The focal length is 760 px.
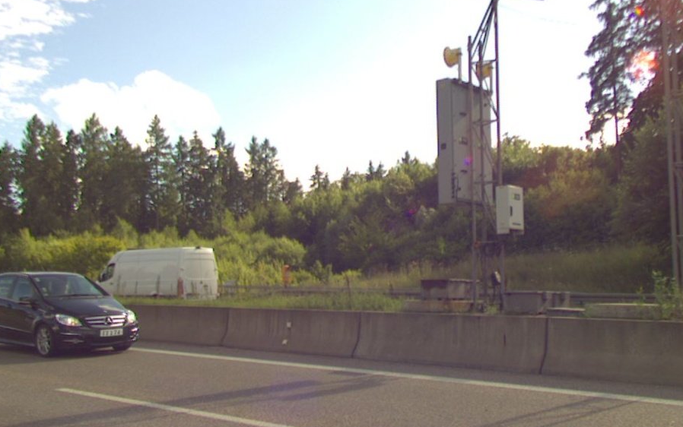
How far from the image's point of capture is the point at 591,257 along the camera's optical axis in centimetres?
3988

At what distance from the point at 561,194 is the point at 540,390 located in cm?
4470

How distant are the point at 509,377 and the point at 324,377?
262cm

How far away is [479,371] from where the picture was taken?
11.1m

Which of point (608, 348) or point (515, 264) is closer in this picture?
point (608, 348)

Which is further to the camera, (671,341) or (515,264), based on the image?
(515,264)

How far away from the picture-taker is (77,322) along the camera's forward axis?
49.9 feet

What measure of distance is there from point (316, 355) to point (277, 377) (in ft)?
8.51

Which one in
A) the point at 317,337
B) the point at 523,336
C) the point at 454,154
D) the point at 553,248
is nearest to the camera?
the point at 523,336

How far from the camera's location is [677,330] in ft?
31.9

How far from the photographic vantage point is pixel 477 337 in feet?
38.0

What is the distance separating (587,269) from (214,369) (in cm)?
2635

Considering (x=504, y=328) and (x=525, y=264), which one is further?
(x=525, y=264)

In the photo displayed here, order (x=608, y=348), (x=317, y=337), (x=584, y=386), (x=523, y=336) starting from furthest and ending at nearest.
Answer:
(x=317, y=337) → (x=523, y=336) → (x=608, y=348) → (x=584, y=386)

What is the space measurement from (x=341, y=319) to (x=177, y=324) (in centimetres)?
475

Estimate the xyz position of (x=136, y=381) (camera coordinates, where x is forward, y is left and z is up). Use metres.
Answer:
(10.58, 2.90, -2.31)

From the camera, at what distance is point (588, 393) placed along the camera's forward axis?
29.6 feet

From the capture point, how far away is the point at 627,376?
9875mm

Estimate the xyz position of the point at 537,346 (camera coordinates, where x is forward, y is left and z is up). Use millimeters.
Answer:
(10918, -2835, -1873)

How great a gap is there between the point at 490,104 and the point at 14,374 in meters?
8.76

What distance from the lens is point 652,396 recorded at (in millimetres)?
8866

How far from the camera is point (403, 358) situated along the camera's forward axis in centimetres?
1218

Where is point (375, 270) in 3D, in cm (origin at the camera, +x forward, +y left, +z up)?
(5238, -235, -391)
